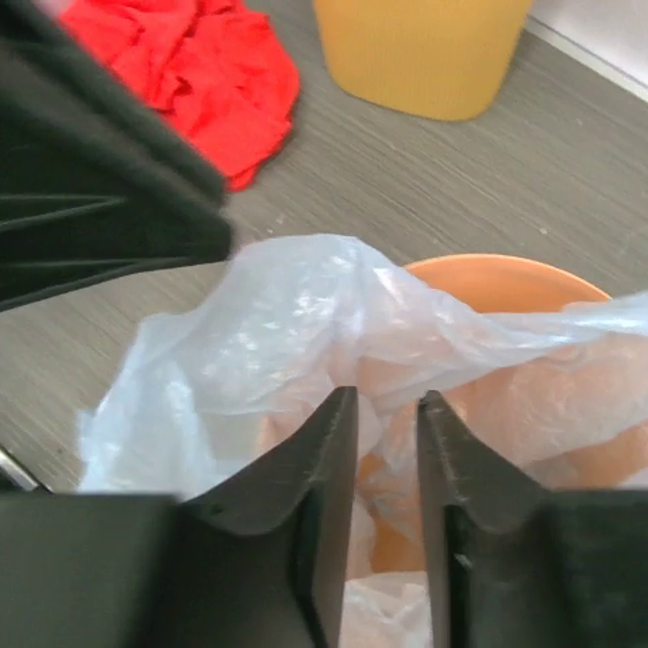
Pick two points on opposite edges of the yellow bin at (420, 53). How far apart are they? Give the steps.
Actual size: about 19.4 cm
Edges: (326, 60), (510, 60)
Apparent size = 510 - 326 = 184 px
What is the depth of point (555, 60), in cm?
67.5
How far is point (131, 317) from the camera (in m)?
0.57
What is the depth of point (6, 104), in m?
0.11
